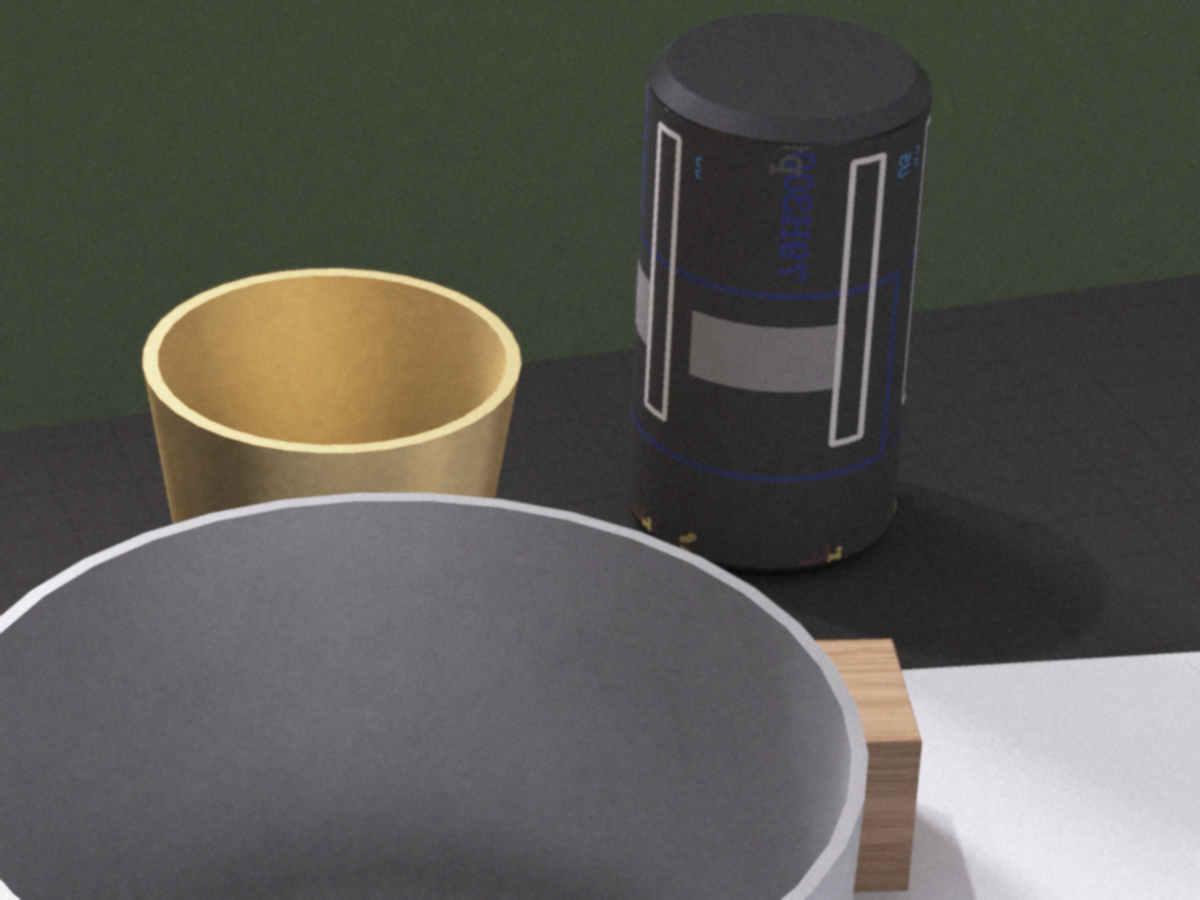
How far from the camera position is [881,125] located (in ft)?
2.896

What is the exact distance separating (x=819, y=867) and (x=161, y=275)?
0.620m

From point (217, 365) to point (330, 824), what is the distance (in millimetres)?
117

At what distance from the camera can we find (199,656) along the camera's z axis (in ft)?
2.568

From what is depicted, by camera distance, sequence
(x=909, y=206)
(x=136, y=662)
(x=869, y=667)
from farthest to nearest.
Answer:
1. (x=909, y=206)
2. (x=869, y=667)
3. (x=136, y=662)

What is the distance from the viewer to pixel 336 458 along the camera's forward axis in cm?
81.2

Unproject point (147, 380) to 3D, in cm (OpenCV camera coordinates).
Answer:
(-9.7, -1.5, 83.6)

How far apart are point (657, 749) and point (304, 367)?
0.148 meters

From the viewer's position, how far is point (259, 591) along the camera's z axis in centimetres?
78.2

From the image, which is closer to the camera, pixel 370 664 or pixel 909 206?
pixel 370 664

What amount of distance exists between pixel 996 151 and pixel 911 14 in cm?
6.6

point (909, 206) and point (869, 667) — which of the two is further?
point (909, 206)

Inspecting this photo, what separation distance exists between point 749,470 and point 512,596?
14.4cm

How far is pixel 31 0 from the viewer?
1196mm

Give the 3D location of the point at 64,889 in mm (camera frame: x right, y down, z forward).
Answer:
(-107, 88, 779)

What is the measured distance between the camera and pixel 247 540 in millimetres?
776

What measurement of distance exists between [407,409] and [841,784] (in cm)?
20.1

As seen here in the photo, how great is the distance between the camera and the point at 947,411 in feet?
3.320

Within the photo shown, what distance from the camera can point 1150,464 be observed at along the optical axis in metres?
0.993

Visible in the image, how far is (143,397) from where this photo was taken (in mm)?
1279

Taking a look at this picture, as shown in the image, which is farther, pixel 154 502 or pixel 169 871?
pixel 154 502

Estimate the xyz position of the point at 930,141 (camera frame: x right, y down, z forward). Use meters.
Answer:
(0.113, -0.105, 1.330)

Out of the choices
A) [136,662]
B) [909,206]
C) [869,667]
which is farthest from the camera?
[909,206]
